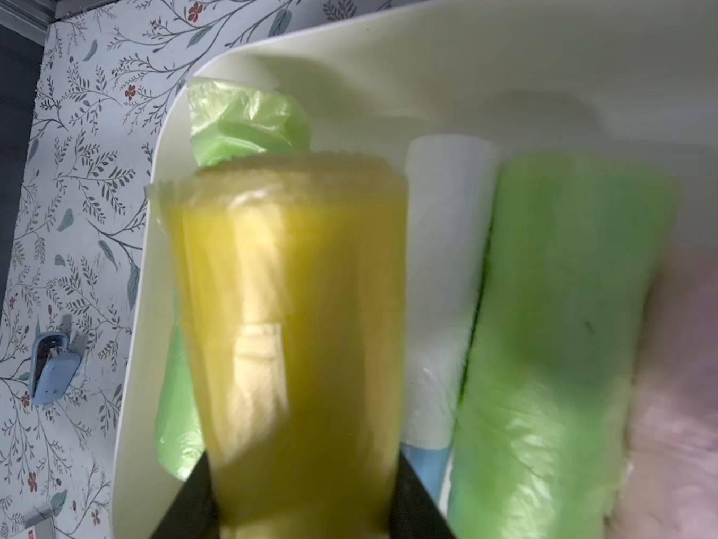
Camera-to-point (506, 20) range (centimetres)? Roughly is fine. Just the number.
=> 12
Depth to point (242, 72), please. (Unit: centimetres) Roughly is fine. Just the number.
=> 16
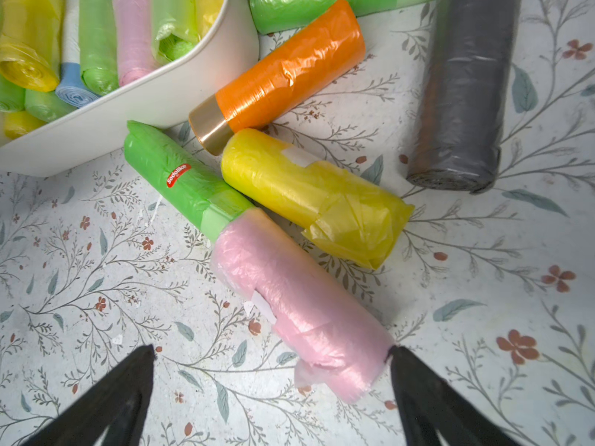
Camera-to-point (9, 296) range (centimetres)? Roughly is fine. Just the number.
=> 31
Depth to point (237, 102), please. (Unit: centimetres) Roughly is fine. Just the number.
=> 20
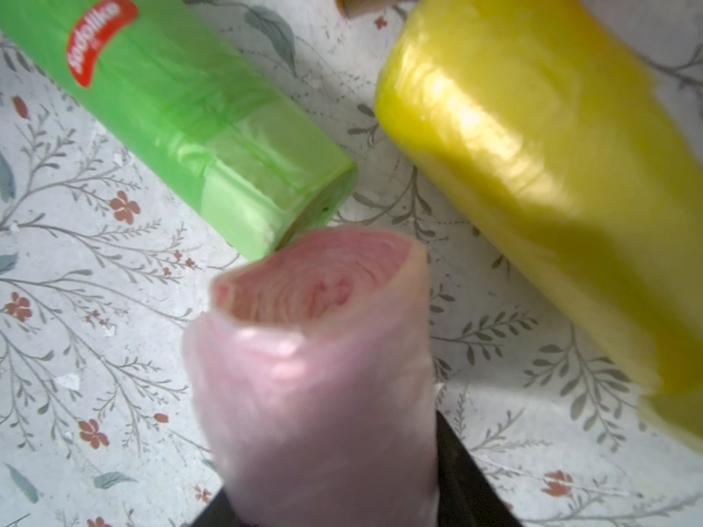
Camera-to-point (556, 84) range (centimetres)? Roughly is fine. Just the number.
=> 6
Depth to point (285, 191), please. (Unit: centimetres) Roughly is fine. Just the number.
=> 8
